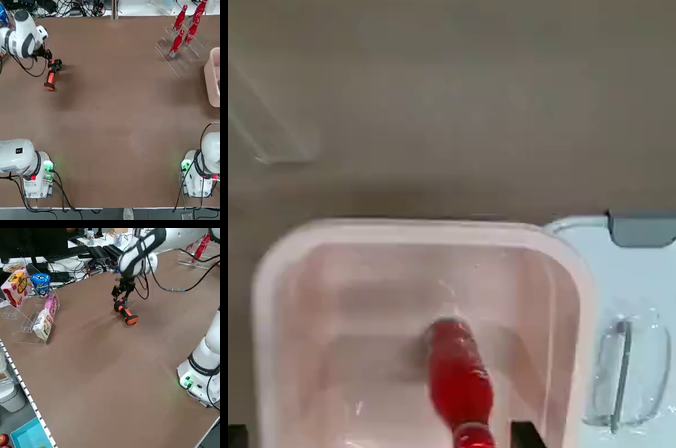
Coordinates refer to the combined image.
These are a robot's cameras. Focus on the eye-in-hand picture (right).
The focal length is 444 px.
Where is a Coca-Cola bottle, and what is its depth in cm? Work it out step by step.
Location: (460, 377)
Endpoints: (432, 403), (493, 389)
Span in pixels = sqrt((493 - 432)^2 + (403 - 389)^2) = 63 px
Physical span ≈ 4.9 cm
Depth = focal length * physical span / span in pixels = 444 * 4.9 / 63 = 34.5 cm
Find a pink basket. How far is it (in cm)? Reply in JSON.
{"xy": [286, 373], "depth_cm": 34.4}
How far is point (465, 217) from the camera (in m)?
0.43
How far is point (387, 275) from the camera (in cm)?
44.3
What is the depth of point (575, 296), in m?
0.31
